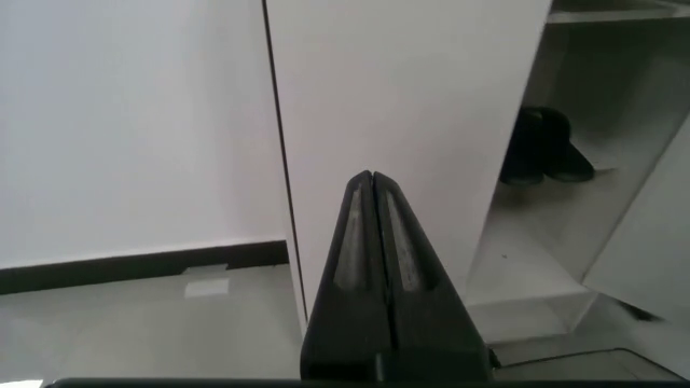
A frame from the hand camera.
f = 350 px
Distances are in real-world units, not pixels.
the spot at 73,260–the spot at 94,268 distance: 4.8 centimeters
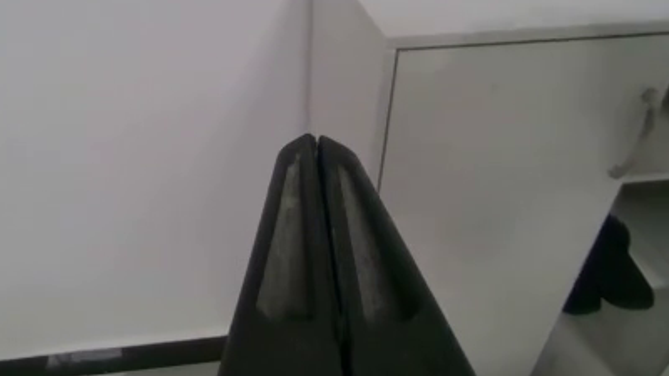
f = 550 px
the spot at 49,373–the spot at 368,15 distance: 85.3 centimeters
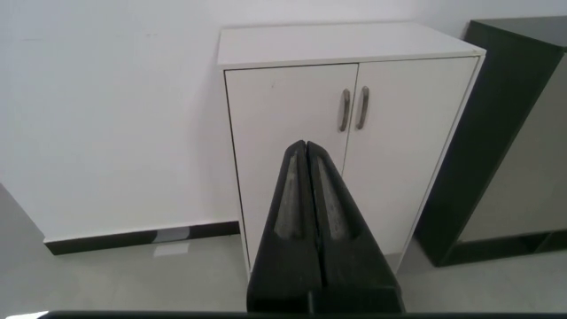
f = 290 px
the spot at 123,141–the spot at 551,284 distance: 180.1 centimeters
